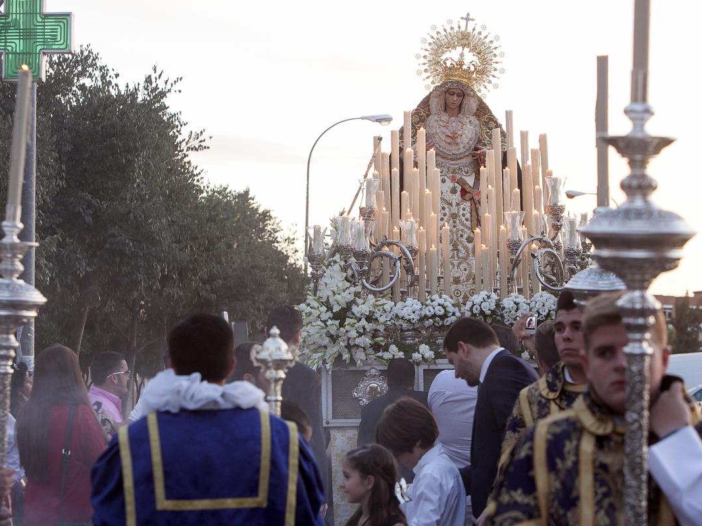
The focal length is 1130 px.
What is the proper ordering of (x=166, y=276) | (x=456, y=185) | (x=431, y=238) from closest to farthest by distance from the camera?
1. (x=431, y=238)
2. (x=456, y=185)
3. (x=166, y=276)

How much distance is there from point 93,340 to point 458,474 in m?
25.8

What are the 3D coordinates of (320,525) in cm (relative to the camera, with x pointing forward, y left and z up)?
(384, 10, -89)

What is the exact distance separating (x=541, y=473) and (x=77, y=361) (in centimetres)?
386

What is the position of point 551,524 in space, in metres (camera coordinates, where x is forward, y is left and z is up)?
(2.84, -0.50, -0.66)

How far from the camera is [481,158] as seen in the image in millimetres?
14053

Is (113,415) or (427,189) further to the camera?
(427,189)

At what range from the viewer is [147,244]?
2319 cm

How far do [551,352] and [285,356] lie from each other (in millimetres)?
1997

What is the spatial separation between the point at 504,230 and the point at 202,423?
8648 mm

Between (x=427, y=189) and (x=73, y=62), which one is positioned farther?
(x=73, y=62)

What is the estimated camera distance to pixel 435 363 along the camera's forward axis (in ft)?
32.8

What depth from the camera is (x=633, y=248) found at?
101 inches

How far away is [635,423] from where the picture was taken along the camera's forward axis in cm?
252

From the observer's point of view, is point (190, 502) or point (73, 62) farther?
point (73, 62)

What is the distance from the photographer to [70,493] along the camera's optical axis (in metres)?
6.14

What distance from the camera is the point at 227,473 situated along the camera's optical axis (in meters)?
3.62

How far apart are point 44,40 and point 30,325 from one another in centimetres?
293

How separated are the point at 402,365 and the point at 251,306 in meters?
23.7

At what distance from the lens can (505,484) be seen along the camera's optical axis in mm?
2918

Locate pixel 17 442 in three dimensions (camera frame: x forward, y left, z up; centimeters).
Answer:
(618, 182, -98)

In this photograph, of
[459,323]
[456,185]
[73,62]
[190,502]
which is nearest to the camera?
[190,502]

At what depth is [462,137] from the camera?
14.2 meters
